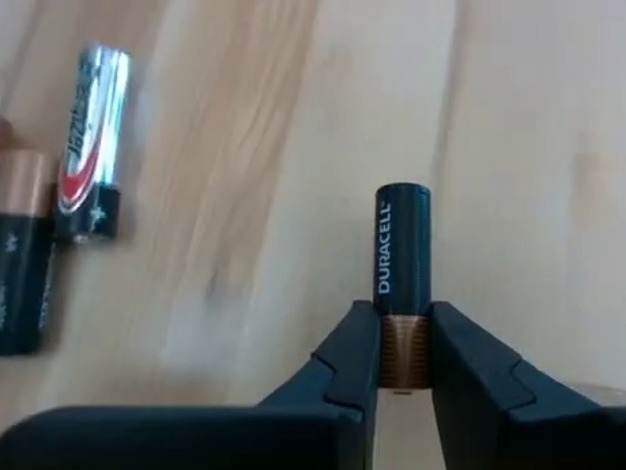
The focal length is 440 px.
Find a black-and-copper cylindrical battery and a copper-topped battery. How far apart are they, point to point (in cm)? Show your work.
Black-and-copper cylindrical battery: pixel (14, 251), depth ≈ 10.0 cm
Copper-topped battery: pixel (26, 172), depth ≈ 10.5 cm
Offset in the image plane ≈ 1.9 cm
Depth offset = 10.5 − 10.0 = 0.5 cm
Total distance = √(offset in the image plane² + depth offset²) = √(1.9² + 0.5²) = 2.0 cm
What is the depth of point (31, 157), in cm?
10.6
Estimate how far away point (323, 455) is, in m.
0.036
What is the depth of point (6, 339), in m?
0.097
